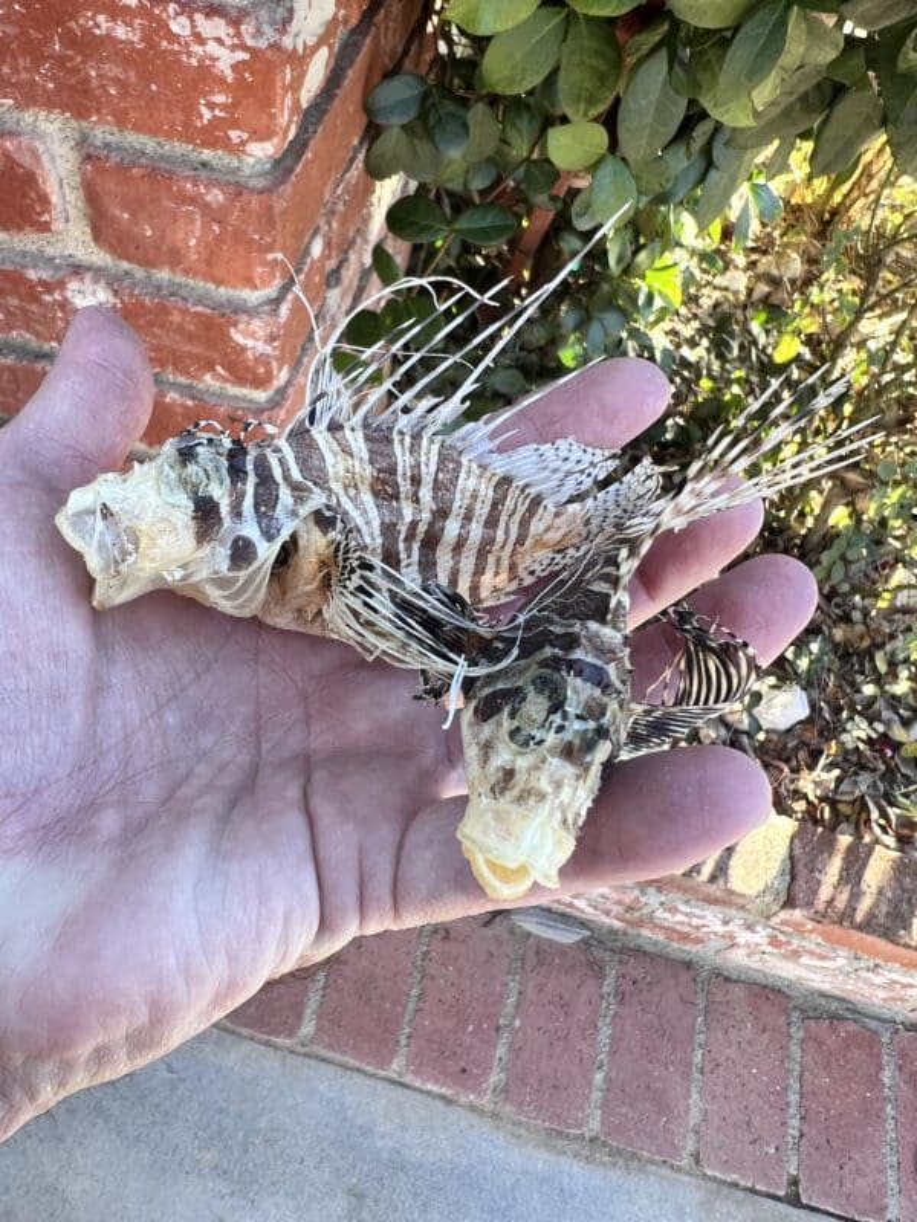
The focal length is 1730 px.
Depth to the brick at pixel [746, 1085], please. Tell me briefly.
Estimated at 1284 mm.
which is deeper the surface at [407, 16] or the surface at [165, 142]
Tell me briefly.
The surface at [407, 16], I'd say.
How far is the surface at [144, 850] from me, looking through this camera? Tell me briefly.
The surface at [144, 850] sits about 911 mm away.
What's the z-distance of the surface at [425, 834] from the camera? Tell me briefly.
945 mm or so.
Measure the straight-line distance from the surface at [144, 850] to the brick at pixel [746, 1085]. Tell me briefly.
Roughly 578 mm in a straight line.
